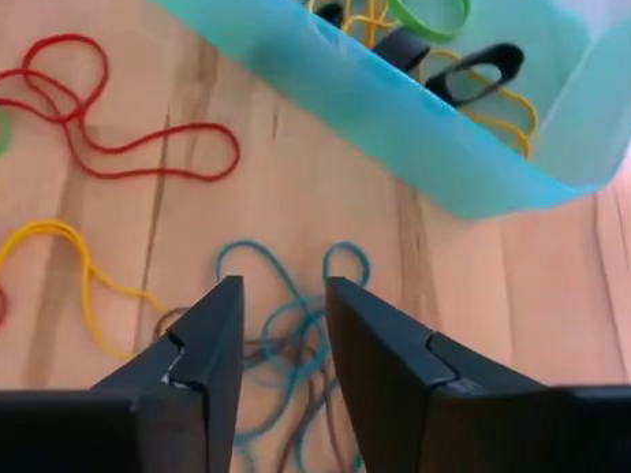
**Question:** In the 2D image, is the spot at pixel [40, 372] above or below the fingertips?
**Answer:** below

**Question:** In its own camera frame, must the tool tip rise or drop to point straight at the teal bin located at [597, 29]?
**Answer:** up

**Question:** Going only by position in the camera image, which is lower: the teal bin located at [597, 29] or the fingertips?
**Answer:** the fingertips

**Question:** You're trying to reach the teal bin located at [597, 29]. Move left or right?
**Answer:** right

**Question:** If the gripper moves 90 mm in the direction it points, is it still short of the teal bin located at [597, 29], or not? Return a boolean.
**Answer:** true

